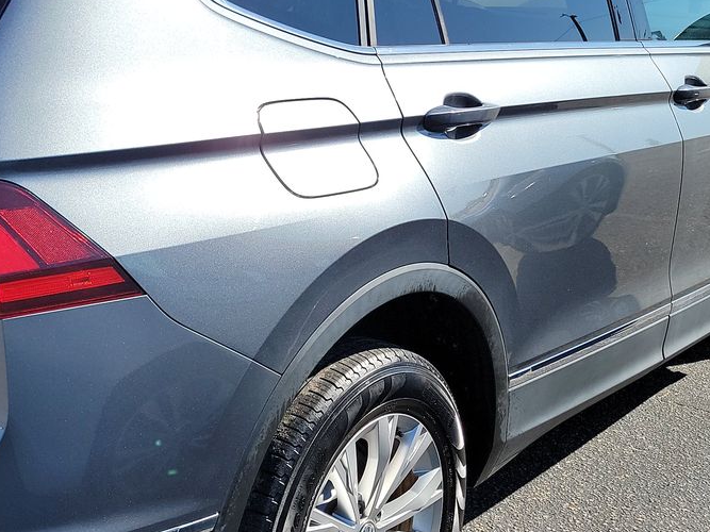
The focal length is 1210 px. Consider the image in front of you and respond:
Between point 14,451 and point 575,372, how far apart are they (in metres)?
1.78

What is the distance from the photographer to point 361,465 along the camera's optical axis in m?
2.46

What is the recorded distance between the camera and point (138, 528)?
190cm

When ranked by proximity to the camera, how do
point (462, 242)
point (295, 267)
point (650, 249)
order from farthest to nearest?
point (650, 249) → point (462, 242) → point (295, 267)

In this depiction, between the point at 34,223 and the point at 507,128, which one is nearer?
the point at 34,223

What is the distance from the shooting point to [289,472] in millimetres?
2165

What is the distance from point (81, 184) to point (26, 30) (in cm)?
25

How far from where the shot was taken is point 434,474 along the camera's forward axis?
2.66m

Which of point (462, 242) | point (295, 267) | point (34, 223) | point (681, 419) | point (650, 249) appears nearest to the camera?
point (34, 223)

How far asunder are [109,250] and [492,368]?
122 centimetres

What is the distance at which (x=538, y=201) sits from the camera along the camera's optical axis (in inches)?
110

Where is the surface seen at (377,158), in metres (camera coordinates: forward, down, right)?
(2.34, -0.21, 0.04)

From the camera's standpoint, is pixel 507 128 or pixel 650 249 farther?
pixel 650 249

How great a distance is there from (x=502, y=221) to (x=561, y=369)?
565 millimetres

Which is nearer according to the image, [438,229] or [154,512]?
[154,512]

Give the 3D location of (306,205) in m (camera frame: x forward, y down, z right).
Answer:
(2.14, -0.11, -0.09)

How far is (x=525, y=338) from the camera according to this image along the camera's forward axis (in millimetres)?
2889

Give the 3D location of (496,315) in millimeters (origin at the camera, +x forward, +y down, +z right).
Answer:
(2742, 110, 307)

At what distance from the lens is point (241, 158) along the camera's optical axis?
2047 millimetres

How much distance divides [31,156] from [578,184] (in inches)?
61.3

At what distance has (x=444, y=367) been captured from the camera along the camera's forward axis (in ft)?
9.19

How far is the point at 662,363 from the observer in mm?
3750

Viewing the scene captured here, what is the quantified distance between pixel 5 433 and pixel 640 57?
7.24 feet
